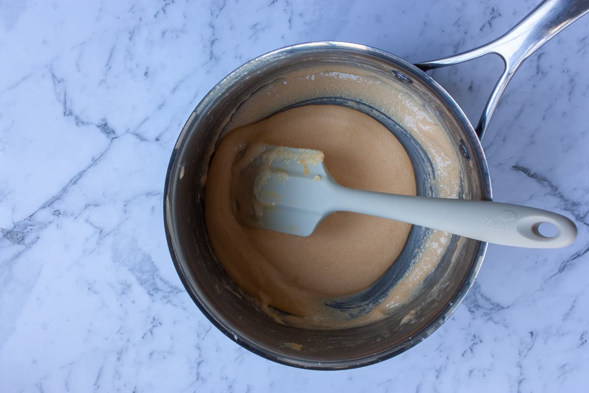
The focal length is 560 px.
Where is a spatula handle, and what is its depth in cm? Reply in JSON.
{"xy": [465, 216], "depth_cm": 27.9}
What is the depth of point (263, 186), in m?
0.350
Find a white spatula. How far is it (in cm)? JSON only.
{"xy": [320, 195], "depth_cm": 33.1}
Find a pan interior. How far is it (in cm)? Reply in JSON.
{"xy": [424, 248], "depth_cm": 36.2}
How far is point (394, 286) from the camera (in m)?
0.361
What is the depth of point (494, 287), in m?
0.389
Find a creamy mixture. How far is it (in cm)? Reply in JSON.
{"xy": [352, 166], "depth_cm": 35.8}
